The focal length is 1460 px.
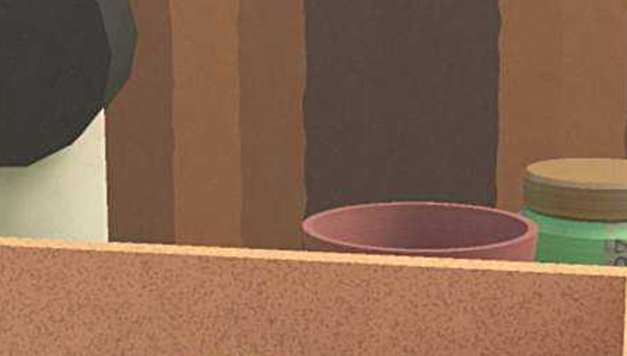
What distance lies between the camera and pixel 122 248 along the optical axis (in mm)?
428

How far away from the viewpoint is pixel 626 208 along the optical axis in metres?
0.53

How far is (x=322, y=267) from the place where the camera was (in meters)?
0.41

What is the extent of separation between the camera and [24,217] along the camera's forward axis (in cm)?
63.9

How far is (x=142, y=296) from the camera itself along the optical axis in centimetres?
42.6

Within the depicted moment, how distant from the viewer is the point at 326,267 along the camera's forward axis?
1.352ft

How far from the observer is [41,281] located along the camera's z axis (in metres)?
0.43

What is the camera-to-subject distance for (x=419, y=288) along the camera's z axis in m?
0.41

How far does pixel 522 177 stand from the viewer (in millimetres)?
558
